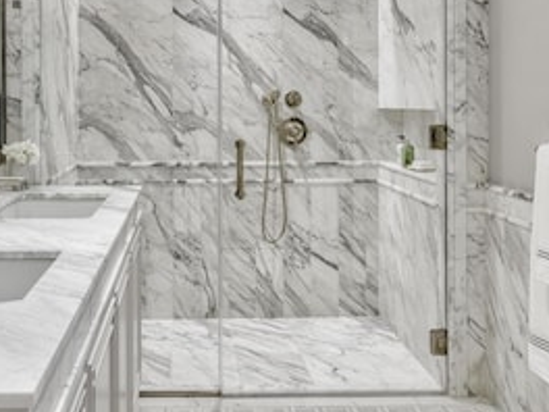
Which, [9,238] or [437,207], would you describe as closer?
[9,238]

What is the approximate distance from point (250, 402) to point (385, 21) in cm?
192

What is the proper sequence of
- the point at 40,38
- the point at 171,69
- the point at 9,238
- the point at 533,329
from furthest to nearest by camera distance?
the point at 171,69
the point at 40,38
the point at 533,329
the point at 9,238

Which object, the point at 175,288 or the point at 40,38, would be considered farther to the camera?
the point at 175,288

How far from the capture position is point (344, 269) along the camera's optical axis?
171 inches

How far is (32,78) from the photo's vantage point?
3.39 m

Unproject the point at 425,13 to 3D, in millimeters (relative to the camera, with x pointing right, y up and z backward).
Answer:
(649, 839, -3661)

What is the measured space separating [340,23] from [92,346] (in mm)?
3002

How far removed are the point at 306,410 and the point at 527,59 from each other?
1.62 m

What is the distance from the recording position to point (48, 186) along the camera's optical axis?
348cm

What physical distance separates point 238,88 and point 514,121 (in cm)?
146

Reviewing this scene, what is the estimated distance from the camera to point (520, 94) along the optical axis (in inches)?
125

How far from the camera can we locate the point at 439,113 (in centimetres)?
352

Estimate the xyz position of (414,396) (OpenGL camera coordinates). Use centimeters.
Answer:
(58, -80, -361)

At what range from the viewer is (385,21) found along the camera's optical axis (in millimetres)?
4076

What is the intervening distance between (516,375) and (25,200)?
6.36ft

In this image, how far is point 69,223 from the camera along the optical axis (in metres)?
2.26

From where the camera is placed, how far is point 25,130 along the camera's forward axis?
11.1 feet

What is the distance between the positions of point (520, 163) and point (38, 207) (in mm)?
1787

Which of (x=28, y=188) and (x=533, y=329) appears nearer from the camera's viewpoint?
(x=533, y=329)

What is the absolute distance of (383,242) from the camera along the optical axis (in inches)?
168

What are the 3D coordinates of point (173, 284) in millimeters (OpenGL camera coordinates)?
(-526, -403, -4264)

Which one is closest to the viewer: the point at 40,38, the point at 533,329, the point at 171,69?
the point at 533,329
